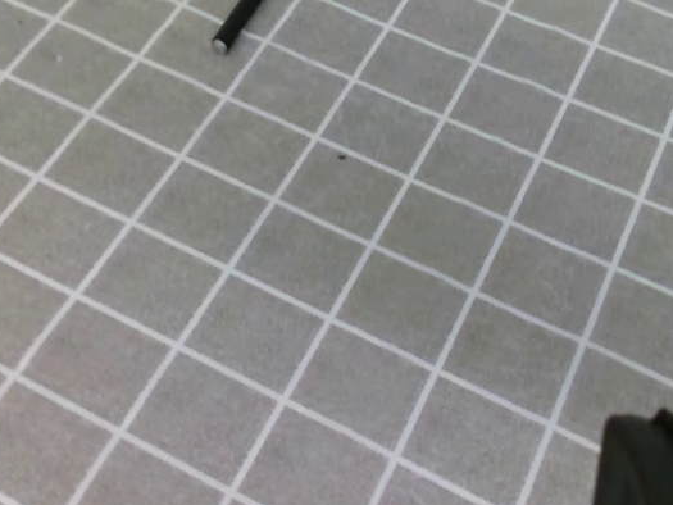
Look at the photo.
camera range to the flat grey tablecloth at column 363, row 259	360 millimetres.
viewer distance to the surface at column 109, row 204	363 millimetres.
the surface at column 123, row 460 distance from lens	311 millimetres.
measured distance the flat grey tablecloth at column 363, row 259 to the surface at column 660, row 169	160 millimetres.
